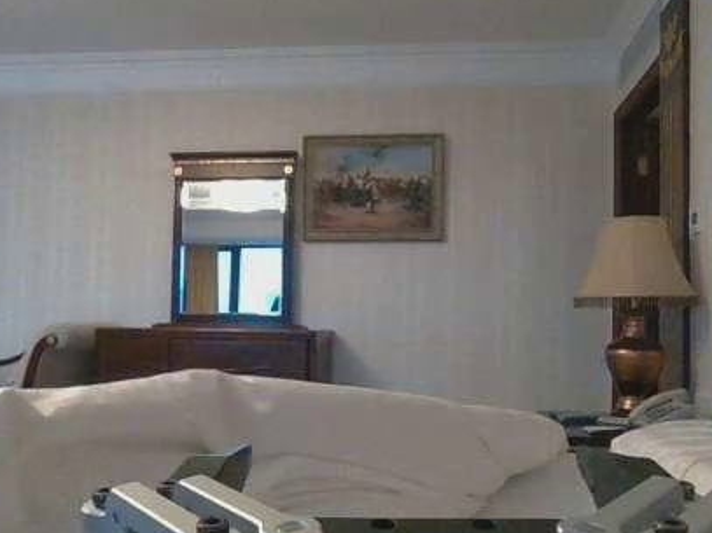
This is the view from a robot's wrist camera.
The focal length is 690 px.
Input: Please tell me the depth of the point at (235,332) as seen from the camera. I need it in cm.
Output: Somewhere near 336.0cm.
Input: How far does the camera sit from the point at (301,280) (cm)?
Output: I'd say 380.5cm.
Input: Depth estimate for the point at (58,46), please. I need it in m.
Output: The point at (58,46) sits about 3.912m away.
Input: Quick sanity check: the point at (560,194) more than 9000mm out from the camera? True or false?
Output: False
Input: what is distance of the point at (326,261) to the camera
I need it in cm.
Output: Its depth is about 379.6cm.
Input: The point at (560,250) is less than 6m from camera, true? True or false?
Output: True
